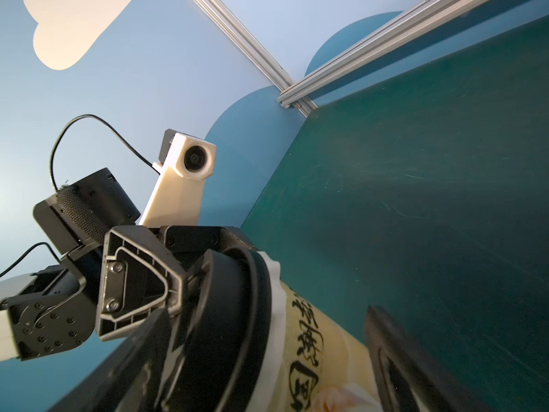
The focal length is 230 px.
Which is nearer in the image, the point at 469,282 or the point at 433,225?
the point at 469,282

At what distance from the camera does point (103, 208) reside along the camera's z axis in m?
0.21

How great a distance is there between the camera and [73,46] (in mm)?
479

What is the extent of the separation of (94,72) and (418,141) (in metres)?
0.66

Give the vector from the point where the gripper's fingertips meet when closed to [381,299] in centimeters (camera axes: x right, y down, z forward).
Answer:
(10.2, 3.5, 13.4)

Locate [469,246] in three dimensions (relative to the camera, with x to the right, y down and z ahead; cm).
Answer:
(15.7, 3.0, 19.7)

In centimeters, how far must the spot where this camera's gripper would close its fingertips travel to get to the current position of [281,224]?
36.1

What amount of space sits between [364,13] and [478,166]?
1.290 ft

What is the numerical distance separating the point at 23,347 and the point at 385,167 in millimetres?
421

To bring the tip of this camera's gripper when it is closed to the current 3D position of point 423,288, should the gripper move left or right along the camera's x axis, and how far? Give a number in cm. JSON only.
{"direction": "right", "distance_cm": 12.7}

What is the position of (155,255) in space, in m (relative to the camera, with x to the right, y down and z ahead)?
(-0.068, 0.026, 0.128)

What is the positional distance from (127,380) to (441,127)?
0.34m

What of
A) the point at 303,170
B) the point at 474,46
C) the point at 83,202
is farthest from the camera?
the point at 303,170

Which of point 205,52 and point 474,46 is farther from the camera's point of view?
point 205,52

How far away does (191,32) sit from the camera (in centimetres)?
57.5

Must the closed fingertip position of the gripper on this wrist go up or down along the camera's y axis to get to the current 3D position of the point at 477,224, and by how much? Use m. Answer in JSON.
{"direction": "up", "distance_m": 0.034}

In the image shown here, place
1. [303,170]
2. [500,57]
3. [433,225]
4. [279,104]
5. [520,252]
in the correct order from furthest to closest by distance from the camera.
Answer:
[279,104], [303,170], [500,57], [433,225], [520,252]

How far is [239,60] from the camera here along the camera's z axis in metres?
0.63

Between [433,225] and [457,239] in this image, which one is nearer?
[457,239]

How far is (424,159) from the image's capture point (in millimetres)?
273

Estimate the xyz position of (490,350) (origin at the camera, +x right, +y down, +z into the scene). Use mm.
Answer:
(140, 88, 161)

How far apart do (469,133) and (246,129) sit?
518mm

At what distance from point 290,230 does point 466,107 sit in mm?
279

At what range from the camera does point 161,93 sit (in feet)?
1.84

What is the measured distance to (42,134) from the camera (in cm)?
47.5

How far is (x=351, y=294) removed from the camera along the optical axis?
0.844 ft

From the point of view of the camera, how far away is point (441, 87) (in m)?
0.31
